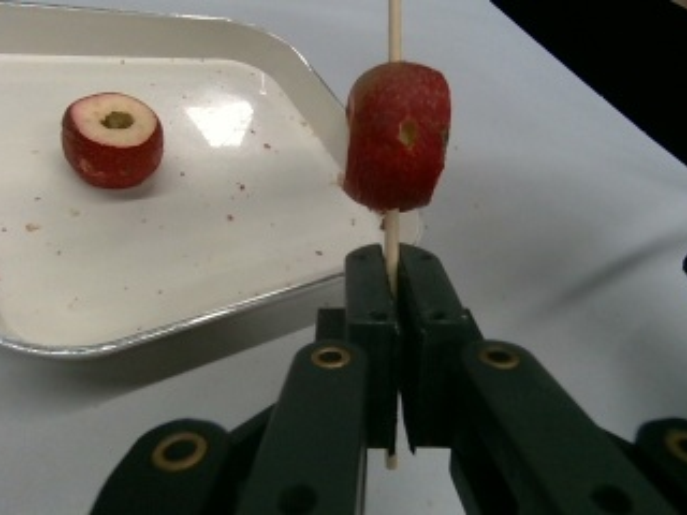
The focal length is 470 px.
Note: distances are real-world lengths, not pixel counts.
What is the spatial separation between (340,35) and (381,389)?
0.28 metres

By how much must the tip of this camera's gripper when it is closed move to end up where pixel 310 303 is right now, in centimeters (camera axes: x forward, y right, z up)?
(4.7, -2.0, -0.8)

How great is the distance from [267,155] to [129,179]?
61 millimetres

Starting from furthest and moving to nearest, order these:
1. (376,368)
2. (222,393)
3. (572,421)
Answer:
(222,393) > (376,368) > (572,421)

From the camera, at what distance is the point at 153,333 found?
0.377 feet

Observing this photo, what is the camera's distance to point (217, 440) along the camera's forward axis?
0.06 meters

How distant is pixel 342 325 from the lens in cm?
8.5

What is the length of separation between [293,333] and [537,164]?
21.4 cm

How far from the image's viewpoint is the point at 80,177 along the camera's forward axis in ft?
0.51

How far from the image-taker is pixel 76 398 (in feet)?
0.38

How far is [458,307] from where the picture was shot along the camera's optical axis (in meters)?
0.08

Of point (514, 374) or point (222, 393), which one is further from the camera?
point (222, 393)

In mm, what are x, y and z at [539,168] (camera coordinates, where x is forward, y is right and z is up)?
(289, 122, 55)

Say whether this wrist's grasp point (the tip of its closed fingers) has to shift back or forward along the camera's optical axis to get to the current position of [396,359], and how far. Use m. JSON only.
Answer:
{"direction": "back", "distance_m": 0.035}

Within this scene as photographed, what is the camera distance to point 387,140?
3.25 inches

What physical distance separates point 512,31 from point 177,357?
459 mm

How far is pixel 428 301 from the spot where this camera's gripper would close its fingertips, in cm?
3.4

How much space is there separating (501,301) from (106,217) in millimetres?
155

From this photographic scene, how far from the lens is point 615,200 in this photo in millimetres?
301

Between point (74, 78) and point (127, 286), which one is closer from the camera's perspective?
point (127, 286)

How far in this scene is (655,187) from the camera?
0.34 meters

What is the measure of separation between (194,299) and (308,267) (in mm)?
43

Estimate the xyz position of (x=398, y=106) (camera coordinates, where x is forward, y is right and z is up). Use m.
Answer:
(0.082, 0.010, 0.026)

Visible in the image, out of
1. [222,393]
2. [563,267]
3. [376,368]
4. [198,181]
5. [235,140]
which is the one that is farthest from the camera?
[563,267]

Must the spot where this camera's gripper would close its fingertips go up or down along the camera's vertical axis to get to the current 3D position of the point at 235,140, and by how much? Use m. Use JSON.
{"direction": "up", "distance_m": 0.056}

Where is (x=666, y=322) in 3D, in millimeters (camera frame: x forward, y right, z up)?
(234, 163, -33)

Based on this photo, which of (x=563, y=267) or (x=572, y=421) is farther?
(x=563, y=267)
